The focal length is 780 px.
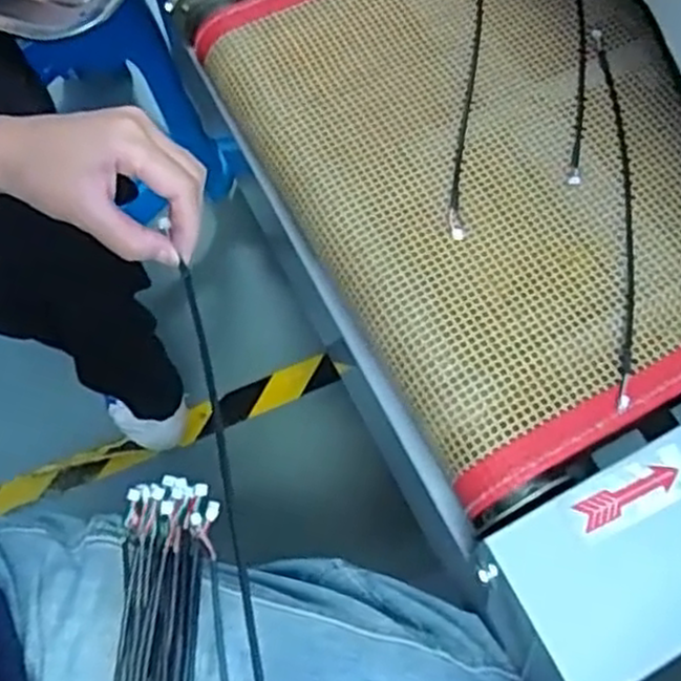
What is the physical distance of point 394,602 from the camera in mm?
512

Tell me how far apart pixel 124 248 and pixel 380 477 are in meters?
0.659

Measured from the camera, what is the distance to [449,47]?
535 millimetres

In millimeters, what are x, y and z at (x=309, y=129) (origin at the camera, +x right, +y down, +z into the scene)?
(-21, -147, 523)

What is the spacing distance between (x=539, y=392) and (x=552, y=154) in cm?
16.2

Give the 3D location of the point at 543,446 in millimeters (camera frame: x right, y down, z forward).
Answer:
(108, 53, 426)

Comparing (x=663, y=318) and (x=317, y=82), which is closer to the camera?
(x=663, y=318)

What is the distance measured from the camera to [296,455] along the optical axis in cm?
101.9

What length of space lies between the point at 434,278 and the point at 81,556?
0.267 m

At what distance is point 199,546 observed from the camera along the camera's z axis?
0.466 m

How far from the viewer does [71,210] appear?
37.6 centimetres

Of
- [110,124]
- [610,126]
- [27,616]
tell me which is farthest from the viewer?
[610,126]

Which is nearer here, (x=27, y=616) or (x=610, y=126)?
(x=27, y=616)

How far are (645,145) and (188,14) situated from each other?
35.2cm

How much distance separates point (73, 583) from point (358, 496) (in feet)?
1.741

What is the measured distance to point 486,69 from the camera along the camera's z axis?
1.755ft

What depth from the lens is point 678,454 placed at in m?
0.418

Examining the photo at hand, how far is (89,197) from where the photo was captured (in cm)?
37.1

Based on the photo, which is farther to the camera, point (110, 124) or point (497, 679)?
point (497, 679)

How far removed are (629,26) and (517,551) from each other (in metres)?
0.379

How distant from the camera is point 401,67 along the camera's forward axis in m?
0.531

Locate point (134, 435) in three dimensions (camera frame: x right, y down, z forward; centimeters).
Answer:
(-25.9, 11.2, 102.3)

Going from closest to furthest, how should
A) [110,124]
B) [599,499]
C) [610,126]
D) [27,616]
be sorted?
1. [110,124]
2. [599,499]
3. [27,616]
4. [610,126]
